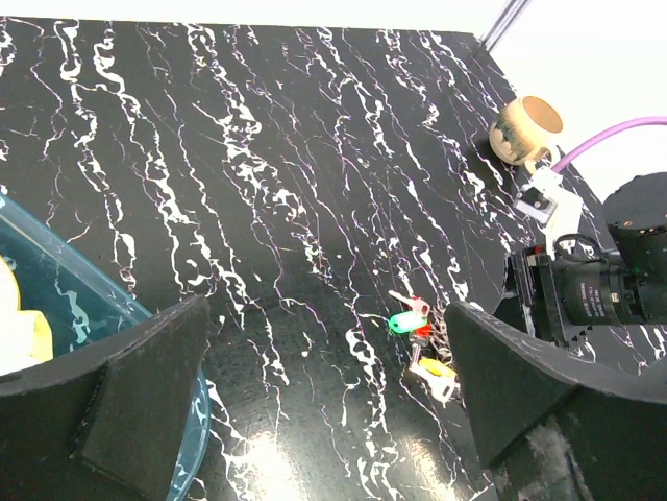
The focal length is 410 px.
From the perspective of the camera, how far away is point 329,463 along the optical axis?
37.6 centimetres

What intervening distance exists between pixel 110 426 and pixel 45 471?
0.017 m

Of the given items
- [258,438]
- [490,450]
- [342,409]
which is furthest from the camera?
[342,409]

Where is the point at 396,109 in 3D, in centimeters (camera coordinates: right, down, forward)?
(10.0, -23.5, 65.6)

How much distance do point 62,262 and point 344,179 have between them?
1.132 feet

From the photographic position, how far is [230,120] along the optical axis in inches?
20.81

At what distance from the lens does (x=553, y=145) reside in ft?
2.025

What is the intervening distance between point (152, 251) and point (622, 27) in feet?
2.707

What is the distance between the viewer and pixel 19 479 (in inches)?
2.53

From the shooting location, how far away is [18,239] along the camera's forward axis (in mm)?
326

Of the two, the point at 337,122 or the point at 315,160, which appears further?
the point at 337,122

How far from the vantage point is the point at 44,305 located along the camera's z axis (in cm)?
35.8

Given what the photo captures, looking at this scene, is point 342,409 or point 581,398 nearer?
point 581,398

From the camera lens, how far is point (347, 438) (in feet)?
1.285

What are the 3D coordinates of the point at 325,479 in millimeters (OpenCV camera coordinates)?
(-9, 206, 369)

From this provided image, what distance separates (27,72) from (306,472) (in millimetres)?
530

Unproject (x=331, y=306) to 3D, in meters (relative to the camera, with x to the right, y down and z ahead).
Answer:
(-0.003, 0.058, 0.453)

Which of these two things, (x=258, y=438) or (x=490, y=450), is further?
(x=258, y=438)

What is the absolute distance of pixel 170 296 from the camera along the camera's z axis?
0.399 metres

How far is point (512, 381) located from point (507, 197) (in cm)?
60.0

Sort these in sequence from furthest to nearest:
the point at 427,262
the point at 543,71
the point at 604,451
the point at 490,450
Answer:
1. the point at 543,71
2. the point at 427,262
3. the point at 490,450
4. the point at 604,451

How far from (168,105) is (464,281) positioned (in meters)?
0.440

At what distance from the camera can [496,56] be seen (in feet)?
2.935
